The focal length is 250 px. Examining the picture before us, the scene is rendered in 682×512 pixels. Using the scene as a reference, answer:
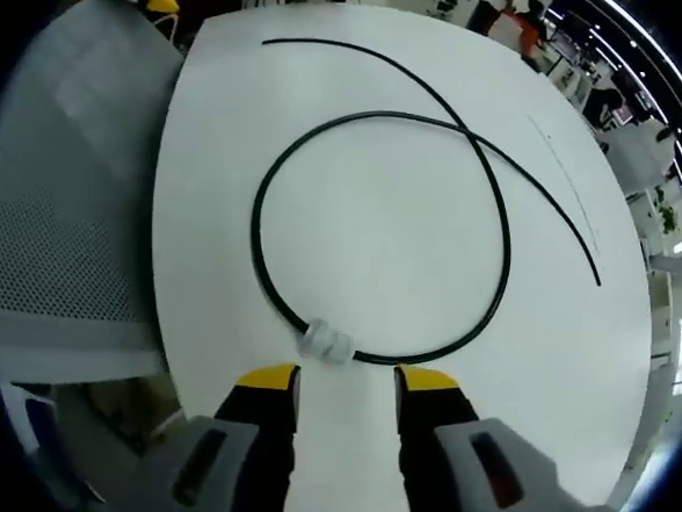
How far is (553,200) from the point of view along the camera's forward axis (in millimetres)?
237

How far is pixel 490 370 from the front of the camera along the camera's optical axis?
6.31 inches

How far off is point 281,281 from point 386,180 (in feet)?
0.39

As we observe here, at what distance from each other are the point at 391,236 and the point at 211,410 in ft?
0.60

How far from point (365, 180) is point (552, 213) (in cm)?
25.8

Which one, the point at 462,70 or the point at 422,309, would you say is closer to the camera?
the point at 422,309

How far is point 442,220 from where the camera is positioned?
0.19 m

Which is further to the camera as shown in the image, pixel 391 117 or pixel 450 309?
pixel 391 117

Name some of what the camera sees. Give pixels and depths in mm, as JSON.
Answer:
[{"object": "ribbed pale gland", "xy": [327, 341], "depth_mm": 141}]

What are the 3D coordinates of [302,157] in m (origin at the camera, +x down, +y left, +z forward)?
(-0.082, 0.033, 0.192)

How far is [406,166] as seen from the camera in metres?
0.20

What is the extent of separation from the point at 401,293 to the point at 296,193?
0.11 meters

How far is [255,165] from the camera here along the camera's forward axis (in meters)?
0.18

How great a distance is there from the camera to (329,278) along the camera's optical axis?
16.6cm

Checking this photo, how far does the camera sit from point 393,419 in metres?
0.14

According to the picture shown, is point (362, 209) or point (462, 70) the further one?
point (462, 70)

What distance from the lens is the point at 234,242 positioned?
16.4 centimetres

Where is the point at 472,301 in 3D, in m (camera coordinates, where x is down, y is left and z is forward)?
(0.036, -0.106, 0.176)
